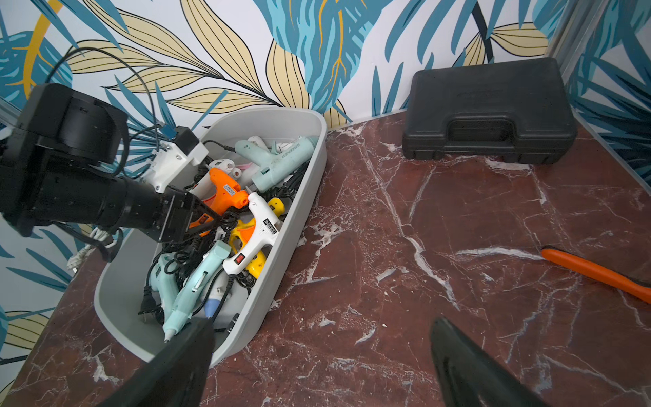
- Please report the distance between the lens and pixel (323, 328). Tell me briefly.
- Pixel (323, 328) lies at roughly 34.0 cm from the camera.
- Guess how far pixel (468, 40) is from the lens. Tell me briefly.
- From the lens, pixel (468, 40) is about 45.1 cm away.
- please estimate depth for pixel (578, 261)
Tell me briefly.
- Measured from the camera, pixel (578, 261) is 27.6 cm away.
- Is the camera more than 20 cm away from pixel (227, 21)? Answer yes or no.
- yes
